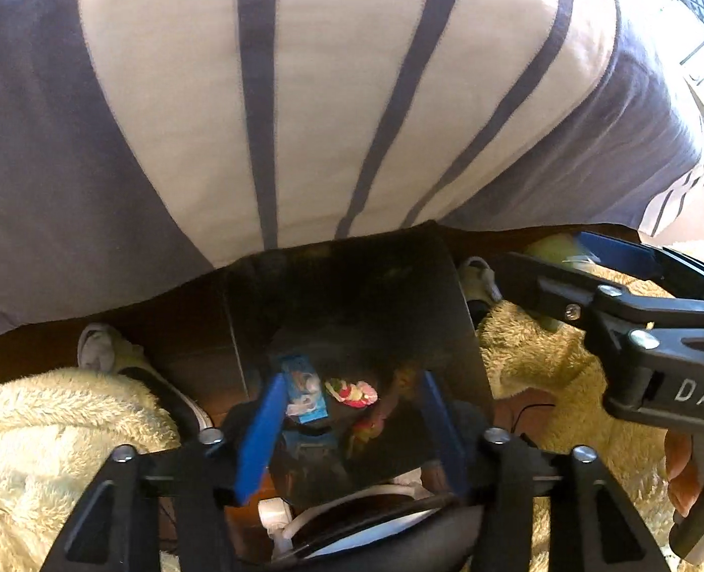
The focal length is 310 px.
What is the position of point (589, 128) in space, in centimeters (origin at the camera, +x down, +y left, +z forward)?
(-9.4, -13.7, 12.4)

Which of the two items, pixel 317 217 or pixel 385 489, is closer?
pixel 317 217

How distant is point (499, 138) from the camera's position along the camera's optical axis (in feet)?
0.445

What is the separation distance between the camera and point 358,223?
212mm

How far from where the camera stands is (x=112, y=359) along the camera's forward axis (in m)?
0.275

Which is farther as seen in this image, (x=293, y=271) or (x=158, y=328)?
(x=158, y=328)

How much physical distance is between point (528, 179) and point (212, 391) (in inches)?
16.55

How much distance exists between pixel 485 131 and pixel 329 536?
341mm

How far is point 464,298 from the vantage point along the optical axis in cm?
25.5

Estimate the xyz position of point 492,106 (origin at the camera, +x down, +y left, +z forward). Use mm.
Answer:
(-80, -61, 111)

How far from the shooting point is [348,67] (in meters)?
0.082

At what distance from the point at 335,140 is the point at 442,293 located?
0.170 meters

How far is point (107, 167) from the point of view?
8.0 centimetres

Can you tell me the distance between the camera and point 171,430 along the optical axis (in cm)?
23.6

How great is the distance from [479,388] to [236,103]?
0.253m

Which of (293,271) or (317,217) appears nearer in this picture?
(317,217)

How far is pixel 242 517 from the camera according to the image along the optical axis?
0.329m
